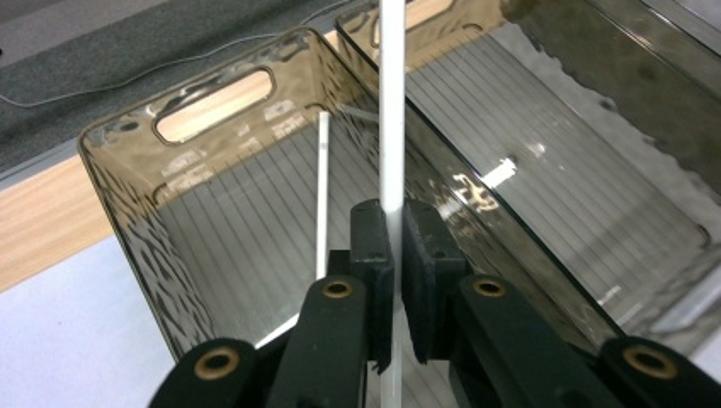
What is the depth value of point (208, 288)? about 24.0 cm
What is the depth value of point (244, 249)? about 25.0 cm
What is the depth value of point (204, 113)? about 24.7 cm
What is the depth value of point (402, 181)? about 9.6 cm
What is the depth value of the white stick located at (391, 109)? about 9.4 cm
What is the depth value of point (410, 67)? about 31.5 cm
